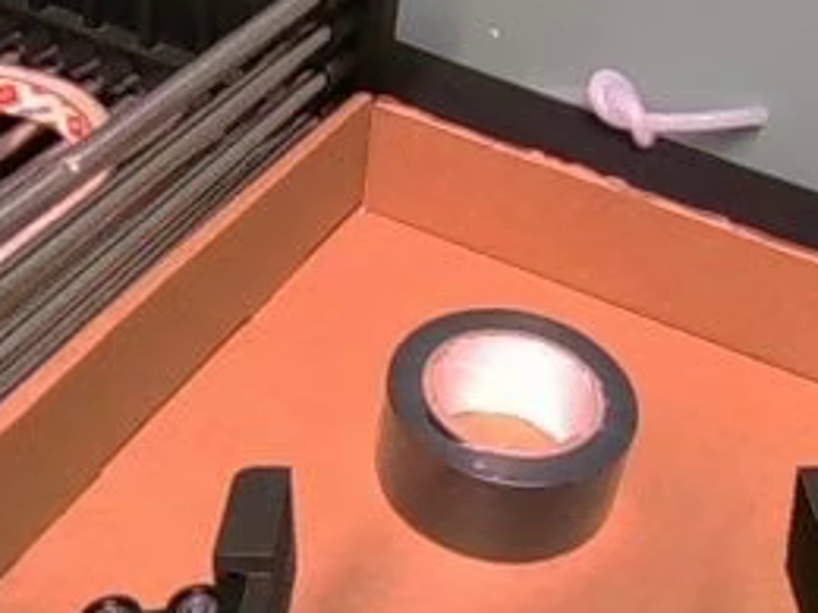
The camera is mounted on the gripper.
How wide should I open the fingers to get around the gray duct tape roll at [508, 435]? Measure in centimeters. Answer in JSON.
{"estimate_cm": 6}
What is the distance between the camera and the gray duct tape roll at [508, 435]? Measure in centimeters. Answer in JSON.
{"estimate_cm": 31}
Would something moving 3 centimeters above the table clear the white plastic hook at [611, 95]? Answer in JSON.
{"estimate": true}
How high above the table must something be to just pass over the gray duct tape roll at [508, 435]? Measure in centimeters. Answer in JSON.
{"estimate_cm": 3}
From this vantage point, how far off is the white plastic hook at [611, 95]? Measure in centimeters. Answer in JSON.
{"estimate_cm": 45}
